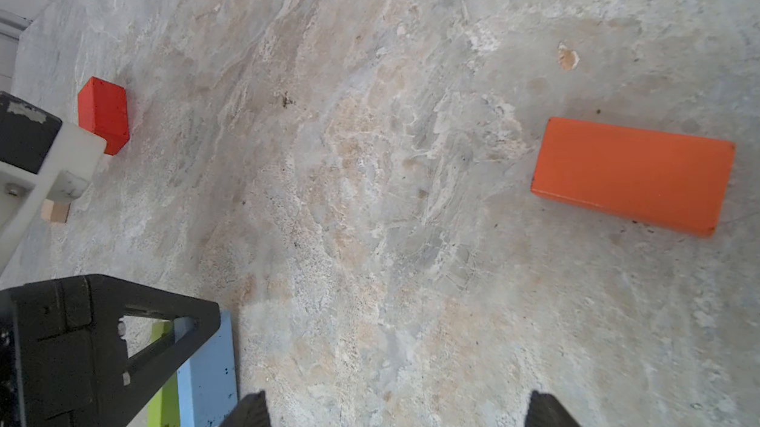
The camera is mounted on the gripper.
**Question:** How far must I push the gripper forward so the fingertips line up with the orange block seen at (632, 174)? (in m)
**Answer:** 0.068 m

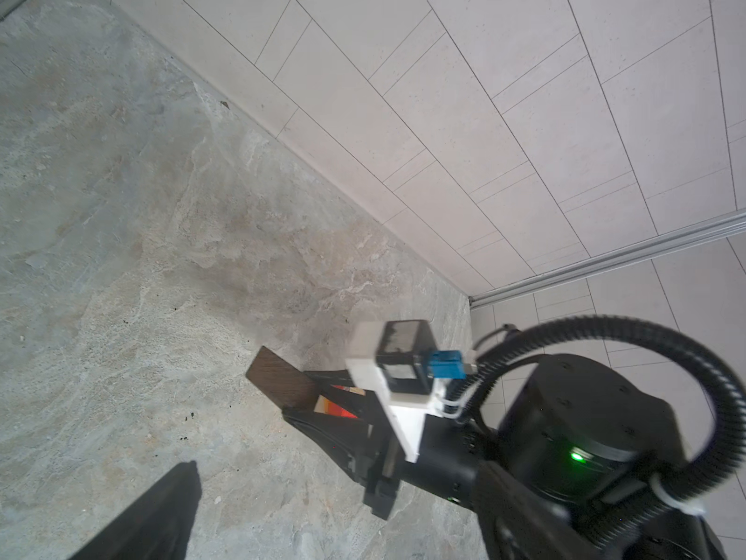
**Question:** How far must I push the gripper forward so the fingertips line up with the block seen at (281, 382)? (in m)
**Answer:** 0.144 m

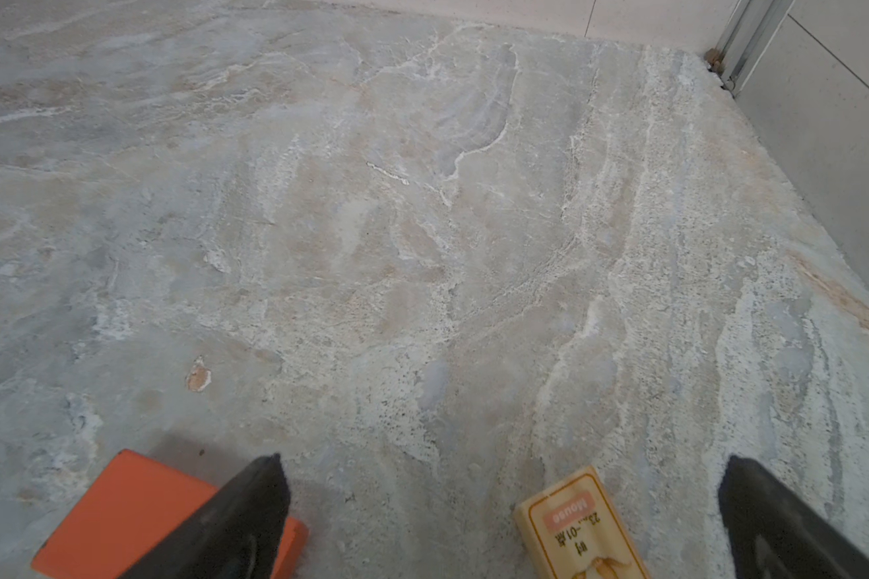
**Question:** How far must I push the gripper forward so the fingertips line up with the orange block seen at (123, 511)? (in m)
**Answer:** 0.020 m

